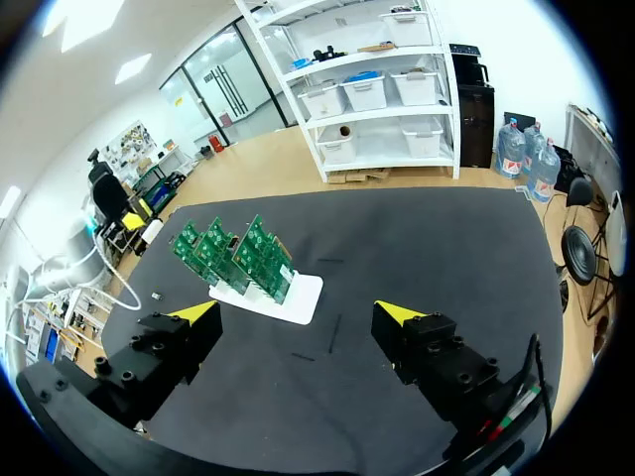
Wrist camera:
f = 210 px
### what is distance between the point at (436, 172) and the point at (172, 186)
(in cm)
About 405.5 centimetres

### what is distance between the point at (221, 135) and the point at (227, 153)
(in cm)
About 62.4 centimetres

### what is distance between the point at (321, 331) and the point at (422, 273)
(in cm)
About 16.4 centimetres

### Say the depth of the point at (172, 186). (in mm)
About 3332 millimetres

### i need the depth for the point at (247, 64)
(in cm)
About 255.9 centimetres

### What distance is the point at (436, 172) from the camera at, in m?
About 1.389 metres

